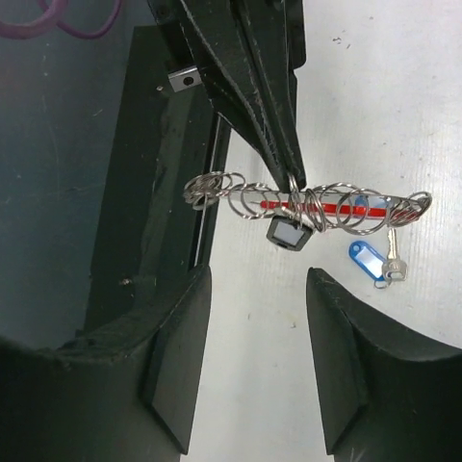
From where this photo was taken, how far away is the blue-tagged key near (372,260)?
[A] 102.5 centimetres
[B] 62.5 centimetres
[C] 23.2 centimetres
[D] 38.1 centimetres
D

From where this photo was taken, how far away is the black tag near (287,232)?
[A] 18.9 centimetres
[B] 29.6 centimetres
A

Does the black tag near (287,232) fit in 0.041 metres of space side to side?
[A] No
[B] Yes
B

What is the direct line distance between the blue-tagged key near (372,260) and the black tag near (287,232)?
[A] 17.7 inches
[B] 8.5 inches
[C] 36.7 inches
B

